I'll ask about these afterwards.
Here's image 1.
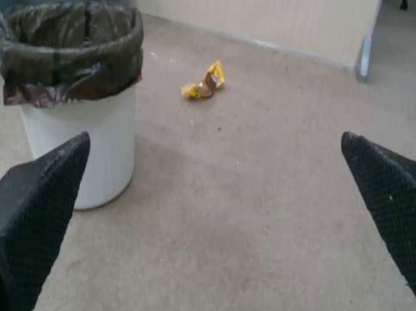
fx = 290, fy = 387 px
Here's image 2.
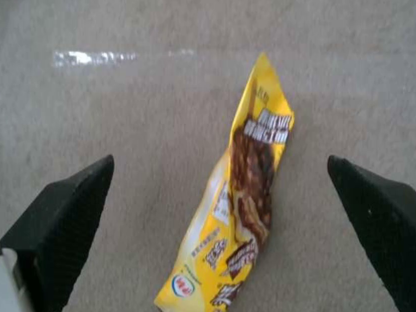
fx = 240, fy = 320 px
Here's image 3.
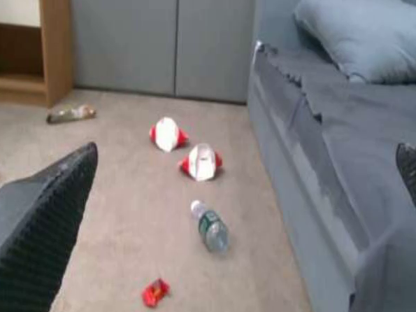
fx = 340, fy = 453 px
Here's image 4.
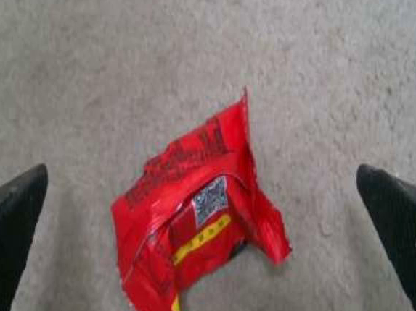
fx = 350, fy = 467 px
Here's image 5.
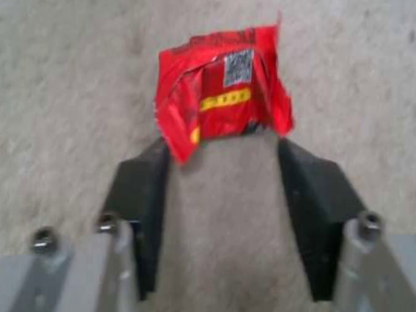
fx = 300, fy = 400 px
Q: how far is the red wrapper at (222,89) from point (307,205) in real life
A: roughly 4.9 centimetres
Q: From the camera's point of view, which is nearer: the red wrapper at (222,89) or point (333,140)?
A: the red wrapper at (222,89)
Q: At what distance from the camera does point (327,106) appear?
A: roughly 15.8 centimetres
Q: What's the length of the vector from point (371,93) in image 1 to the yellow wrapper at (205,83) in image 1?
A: roughly 63.8 centimetres
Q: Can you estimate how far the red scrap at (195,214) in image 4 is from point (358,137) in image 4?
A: roughly 8.4 centimetres
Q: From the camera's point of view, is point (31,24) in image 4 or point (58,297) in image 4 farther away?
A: point (31,24) in image 4
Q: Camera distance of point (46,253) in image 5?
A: roughly 7.9 centimetres
